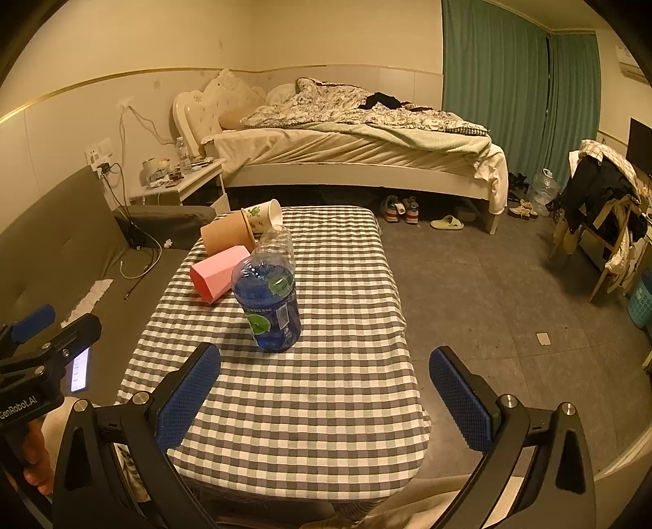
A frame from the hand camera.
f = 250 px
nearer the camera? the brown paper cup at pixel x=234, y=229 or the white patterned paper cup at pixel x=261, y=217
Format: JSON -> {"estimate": "brown paper cup"}
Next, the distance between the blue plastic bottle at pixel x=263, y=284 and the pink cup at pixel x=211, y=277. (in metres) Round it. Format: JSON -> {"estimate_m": 0.13}
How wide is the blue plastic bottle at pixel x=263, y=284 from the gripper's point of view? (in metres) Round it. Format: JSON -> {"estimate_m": 0.06}
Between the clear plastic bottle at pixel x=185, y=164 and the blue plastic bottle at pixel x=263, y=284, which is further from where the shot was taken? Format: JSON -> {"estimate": "clear plastic bottle"}
